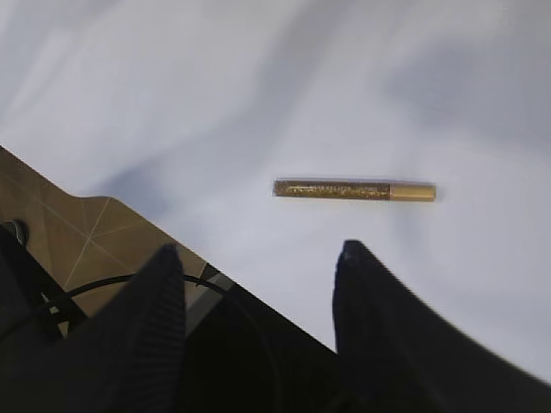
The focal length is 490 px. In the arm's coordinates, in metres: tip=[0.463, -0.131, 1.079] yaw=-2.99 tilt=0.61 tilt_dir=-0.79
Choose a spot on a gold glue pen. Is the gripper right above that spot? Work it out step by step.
Gold glue pen: at (355, 189)
Going straight down, the gripper lands at: (387, 201)
Offset right in the image ≈ -0.025 m
Offset up in the image ≈ 0.009 m
Image right, in the arm's axes = (cos(yaw), sin(yaw)) = (cos(-2.99), sin(-2.99)) = (-0.989, -0.151)
Image up, in the arm's axes = (-sin(yaw), cos(yaw)) = (0.151, -0.989)
Move = offset right × image right + offset up × image up = -0.025 × (-0.989, -0.151) + 0.009 × (0.151, -0.989) = (0.026, -0.005) m
New position = tip + move = (0.463, -0.131) + (0.026, -0.005) = (0.489, -0.136) m
Distance to move = √(0.026² + (-0.005)²) = 0.026 m
Lined up (within 0.02 m)? 0.026 ≥ 0.02, so no
